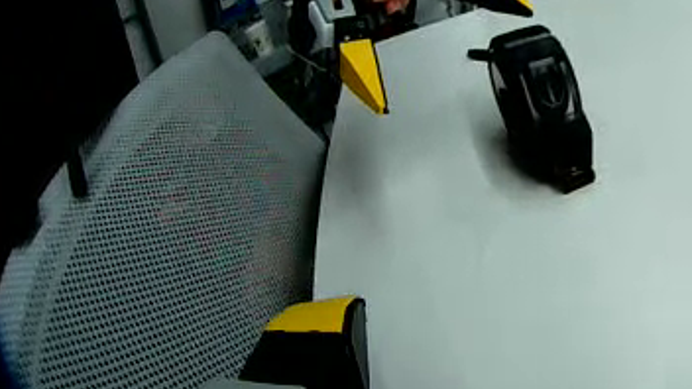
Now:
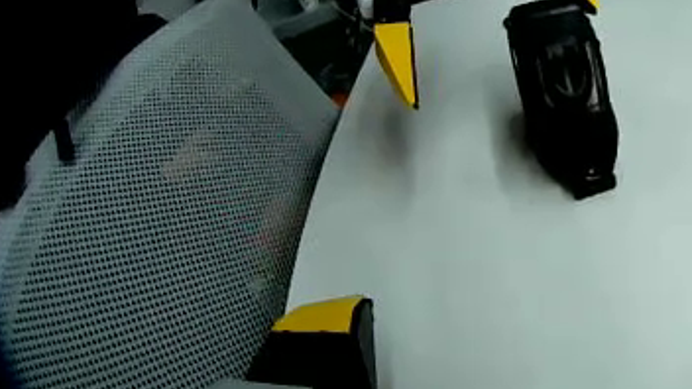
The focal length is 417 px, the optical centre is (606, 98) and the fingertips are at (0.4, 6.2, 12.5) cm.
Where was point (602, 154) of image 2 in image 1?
[581, 155]
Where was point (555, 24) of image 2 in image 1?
[534, 48]
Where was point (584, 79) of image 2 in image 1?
[563, 92]
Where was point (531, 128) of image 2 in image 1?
[514, 142]
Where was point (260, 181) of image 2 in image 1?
[257, 214]
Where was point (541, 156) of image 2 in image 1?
[525, 165]
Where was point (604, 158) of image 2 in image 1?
[584, 157]
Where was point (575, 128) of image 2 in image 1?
[554, 136]
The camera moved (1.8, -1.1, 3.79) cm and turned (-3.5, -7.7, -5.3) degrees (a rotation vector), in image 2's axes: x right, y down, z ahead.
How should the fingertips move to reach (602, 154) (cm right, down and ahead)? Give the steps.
In image 1: (581, 155)
Lens distortion: small
Without the rotation = (581, 155) rotated by (3.5, 7.7, 5.3) degrees = (633, 129)
Disparity in x = 633 - 602 = 31 px
Pixels from centre = 633 - 606 = 27 px
Depth = (focal length × move right - pixels from centre × move ahead) / disparity = (417 × 1.8 - 27 × 3.79) / 31 = (750.6 - 102.33) / 31 = 648.27 / 31 = 20.9 cm
Right of the camera = (x - centre x) × depth / focal length = (602 - 606) × 20.9 / 417 = -0.2 cm
Down from the camera = (y - centre y) × depth / focal length = (154 - 98) × 20.9 / 417 = 2.8 cm
From the fingertips = (right, down, depth) - fingertips = (-0.2, 2.8, 20.9) - (0.4, 6.2, 12.5) = (-0.6, -3.4, 8.4) cm
Between the fingers? no
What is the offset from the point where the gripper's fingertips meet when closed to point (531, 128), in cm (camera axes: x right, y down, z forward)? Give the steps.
In image 1: (514, 142)
Lens distortion: small
Without the rotation = (514, 142) rotated by (3.5, 7.7, 5.3) degrees = (569, 110)
Disparity in x = 569 - 531 = 38 px
Pixels from centre = 569 - 606 = -37 px
Depth = (focal length × move right - pixels from centre × move ahead) / disparity = (417 × 1.8 - (-37) × 3.79) / 38 = (750.6 - (-140.23)) / 38 = 890.83 / 38 = 23.4 cm
Right of the camera = (x - centre x) × depth / focal length = (531 - 606) × 23.4 / 417 = -4.2 cm
Down from the camera = (y - centre y) × depth / focal length = (128 - 98) × 23.4 / 417 = 1.7 cm
From the fingertips = (right, down, depth) - fingertips = (-4.2, 1.7, 23.4) - (0.4, 6.2, 12.5) = (-4.6, -4.5, 10.9) cm
Between the fingers? no
